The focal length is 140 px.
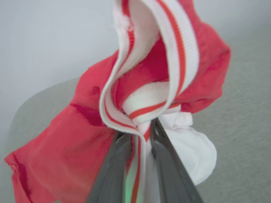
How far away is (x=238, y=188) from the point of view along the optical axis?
16.0 cm

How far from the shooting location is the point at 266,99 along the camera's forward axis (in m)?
0.208

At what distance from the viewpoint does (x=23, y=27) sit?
12.25 inches

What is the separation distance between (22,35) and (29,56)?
2.57 inches

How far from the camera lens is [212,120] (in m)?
0.207

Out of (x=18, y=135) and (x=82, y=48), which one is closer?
(x=18, y=135)

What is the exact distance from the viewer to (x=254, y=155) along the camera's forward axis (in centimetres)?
17.3

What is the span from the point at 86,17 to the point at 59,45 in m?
0.109

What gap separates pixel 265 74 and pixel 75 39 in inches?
16.62

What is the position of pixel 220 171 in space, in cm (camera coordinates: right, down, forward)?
(10.9, 9.0, 17.3)

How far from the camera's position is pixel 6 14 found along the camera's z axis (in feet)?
0.925

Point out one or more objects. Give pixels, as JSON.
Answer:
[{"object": "garment", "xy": [74, 146]}]

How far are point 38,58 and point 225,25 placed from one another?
1.755ft

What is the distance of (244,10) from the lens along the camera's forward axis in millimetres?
342

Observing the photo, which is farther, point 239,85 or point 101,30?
point 101,30

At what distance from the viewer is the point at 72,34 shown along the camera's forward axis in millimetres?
342

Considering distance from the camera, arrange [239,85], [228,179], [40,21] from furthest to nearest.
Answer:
1. [40,21]
2. [239,85]
3. [228,179]

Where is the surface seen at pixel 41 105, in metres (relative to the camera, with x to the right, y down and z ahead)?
(-0.208, 0.009, 0.309)
